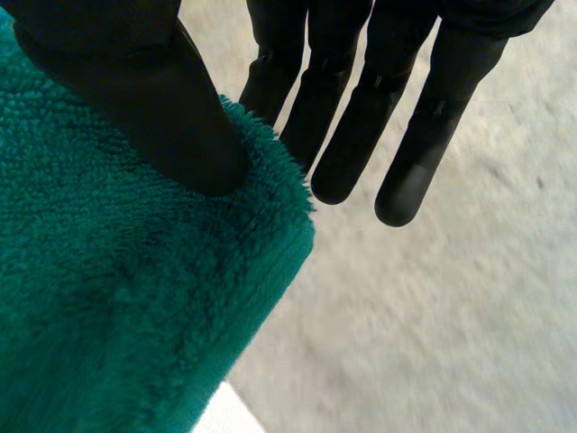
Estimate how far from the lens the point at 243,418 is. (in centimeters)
59.0cm
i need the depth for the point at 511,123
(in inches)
21.2in
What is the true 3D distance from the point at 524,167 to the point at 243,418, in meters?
0.597m
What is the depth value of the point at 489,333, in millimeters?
528mm
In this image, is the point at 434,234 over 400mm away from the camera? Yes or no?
Yes
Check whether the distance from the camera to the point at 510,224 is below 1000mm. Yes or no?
Yes
